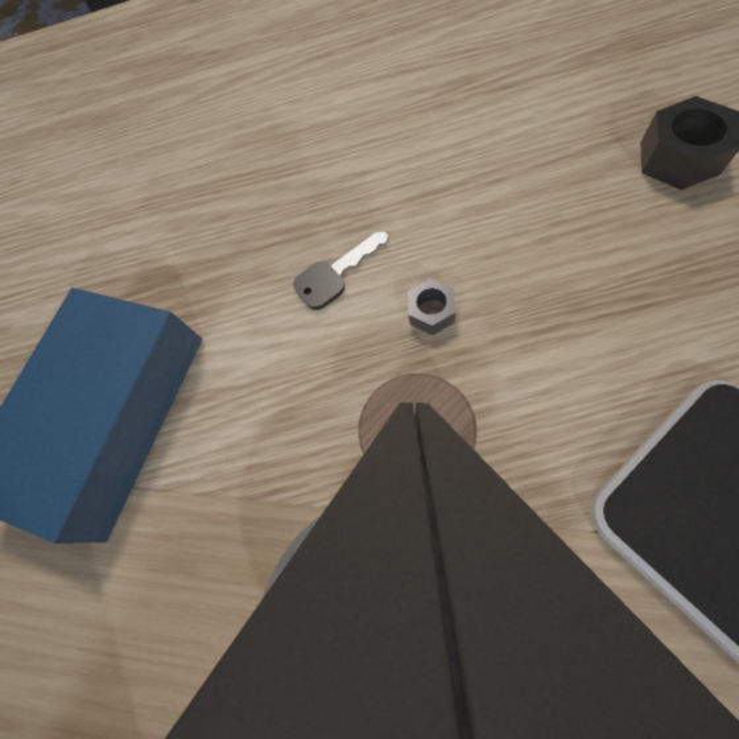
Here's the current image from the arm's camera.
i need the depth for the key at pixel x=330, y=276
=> It's 0.202 m away.
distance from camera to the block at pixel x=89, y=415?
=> Somewhere near 0.166 m.
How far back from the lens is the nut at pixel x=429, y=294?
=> That's 0.191 m.
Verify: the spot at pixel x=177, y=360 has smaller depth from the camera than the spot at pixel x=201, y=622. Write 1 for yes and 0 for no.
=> 0
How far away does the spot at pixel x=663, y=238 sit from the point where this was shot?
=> 0.190 m from the camera.
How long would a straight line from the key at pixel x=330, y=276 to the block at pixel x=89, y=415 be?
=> Looks like 0.112 m.
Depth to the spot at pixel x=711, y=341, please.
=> Estimated at 0.172 m.
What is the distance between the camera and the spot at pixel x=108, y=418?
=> Around 0.165 m.
